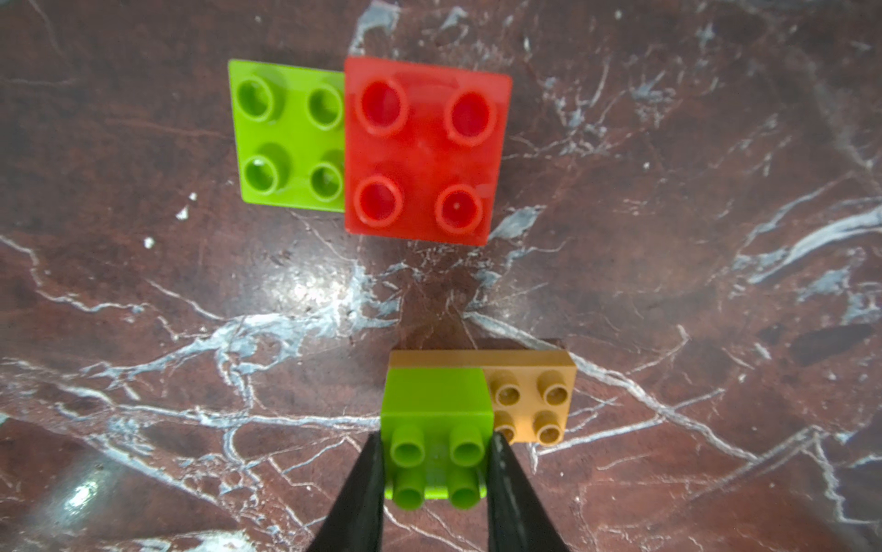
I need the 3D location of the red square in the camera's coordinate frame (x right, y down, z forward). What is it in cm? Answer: (-0.1, -2.8, 6.0)
